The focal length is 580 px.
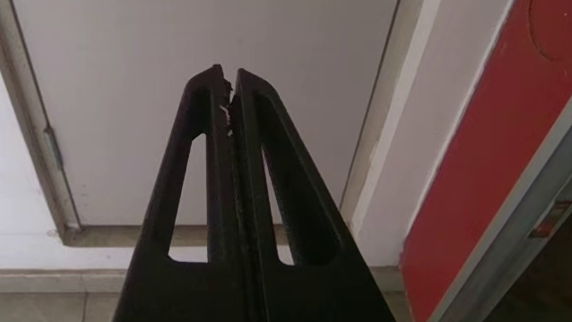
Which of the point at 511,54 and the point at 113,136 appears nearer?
the point at 511,54

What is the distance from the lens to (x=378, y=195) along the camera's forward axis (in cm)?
106.5

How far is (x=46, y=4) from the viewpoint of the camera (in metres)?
0.708

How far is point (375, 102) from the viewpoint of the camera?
3.031 ft

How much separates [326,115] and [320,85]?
0.220ft

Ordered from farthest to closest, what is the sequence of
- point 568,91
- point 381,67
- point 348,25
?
point 381,67 → point 348,25 → point 568,91

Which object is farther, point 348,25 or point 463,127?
point 463,127

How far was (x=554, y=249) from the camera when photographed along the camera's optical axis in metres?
0.876

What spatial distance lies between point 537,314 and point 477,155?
34.6 cm

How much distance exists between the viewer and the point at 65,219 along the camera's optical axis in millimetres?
1082

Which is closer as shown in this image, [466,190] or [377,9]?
[377,9]

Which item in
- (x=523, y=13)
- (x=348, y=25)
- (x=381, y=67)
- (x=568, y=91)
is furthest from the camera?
(x=381, y=67)

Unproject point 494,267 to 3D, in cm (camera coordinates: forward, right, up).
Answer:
(89.6, 28.3, -14.5)

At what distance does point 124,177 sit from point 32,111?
0.212m

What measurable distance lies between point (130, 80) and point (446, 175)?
0.508 metres

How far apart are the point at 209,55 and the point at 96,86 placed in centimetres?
17.9

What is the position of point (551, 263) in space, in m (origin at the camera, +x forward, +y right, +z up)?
(0.912, 0.362, -0.139)

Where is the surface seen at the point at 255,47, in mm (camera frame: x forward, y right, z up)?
(810, -44, 159)

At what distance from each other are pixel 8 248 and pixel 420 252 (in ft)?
2.533

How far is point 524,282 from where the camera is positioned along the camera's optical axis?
0.952 meters

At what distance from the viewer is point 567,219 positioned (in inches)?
32.16

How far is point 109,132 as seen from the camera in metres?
0.911

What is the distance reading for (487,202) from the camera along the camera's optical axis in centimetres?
84.9
